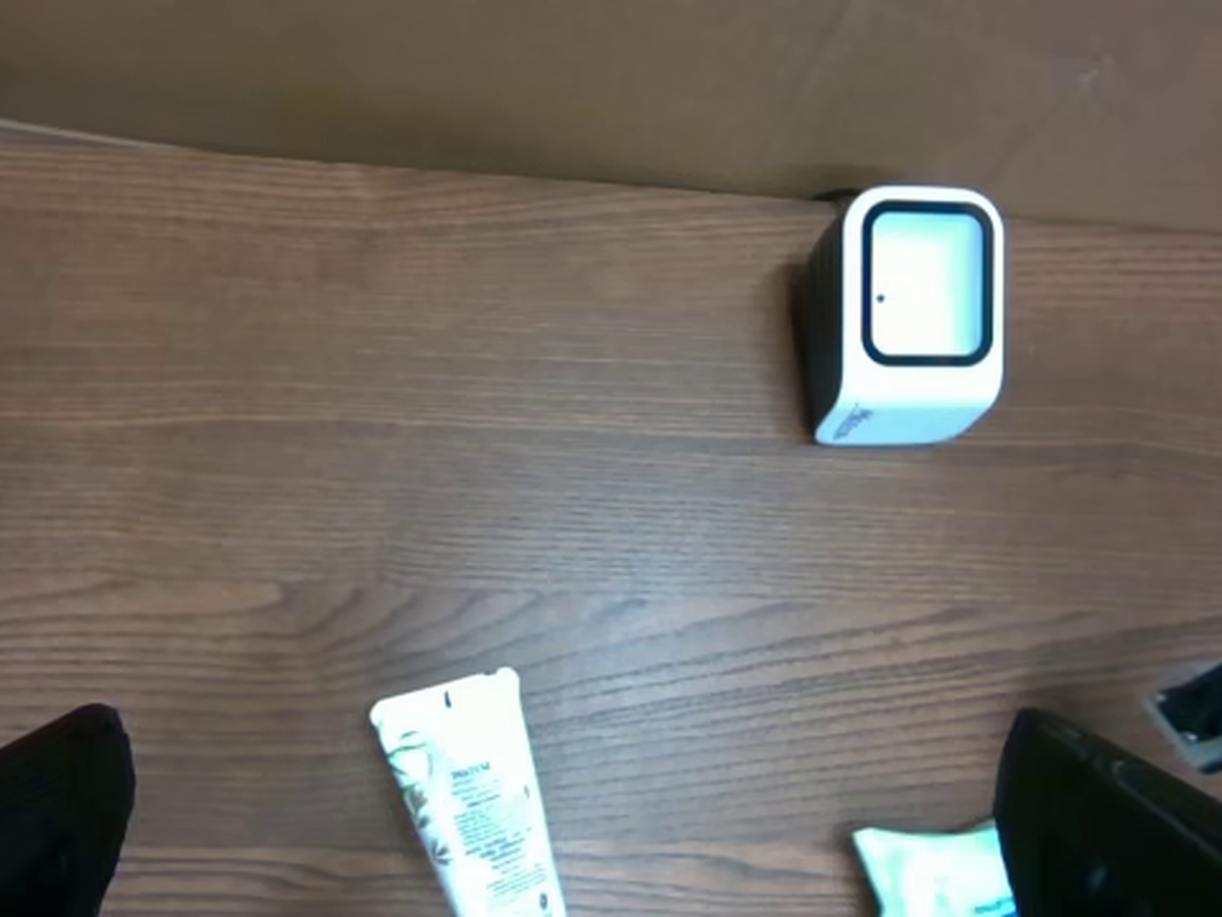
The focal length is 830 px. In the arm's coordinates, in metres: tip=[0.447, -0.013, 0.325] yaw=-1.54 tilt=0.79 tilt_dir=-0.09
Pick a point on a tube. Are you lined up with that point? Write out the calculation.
Tube: at (449, 727)
Where the gripper would land if lowered straight down: (461, 743)
Offset right in the picture ≈ -0.006 m
Offset up in the picture ≈ 0.007 m
Picture right, in the arm's axes = (cos(yaw), sin(yaw)) = (cos(-1.54), sin(-1.54)) = (0.031, -1.000)
Picture up, in the arm's axes = (-sin(yaw), cos(yaw)) = (1.000, 0.031)
Move = offset right × picture right + offset up × picture up = -0.006 × (0.031, -1.000) + 0.007 × (1.000, 0.031) = (0.007, 0.006) m
Target = tip + move = (0.447, -0.013) + (0.007, 0.006) = (0.454, -0.007) m
Length of the move = √(0.007² + 0.006²) = 0.009 m
Lined up (within 0.02 m)? 0.009 < 0.02, so yes
